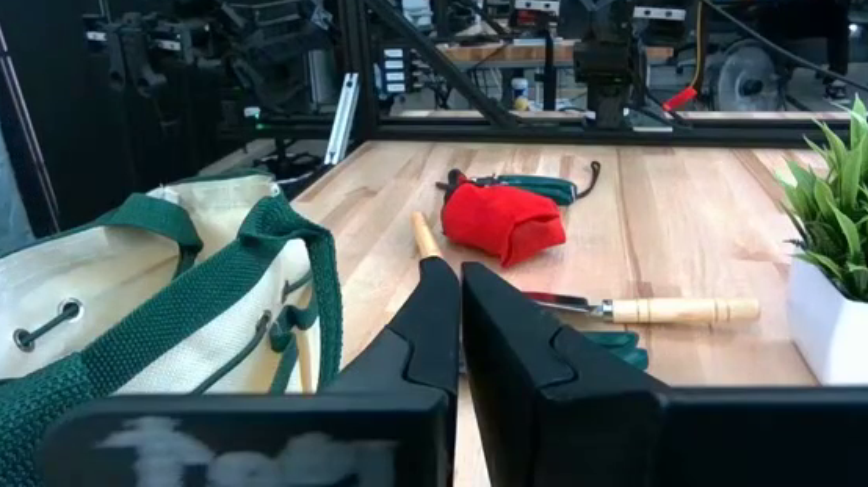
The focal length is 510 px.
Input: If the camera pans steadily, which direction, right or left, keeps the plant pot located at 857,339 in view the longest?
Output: Right.
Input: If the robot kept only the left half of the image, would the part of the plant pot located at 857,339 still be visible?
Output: No.
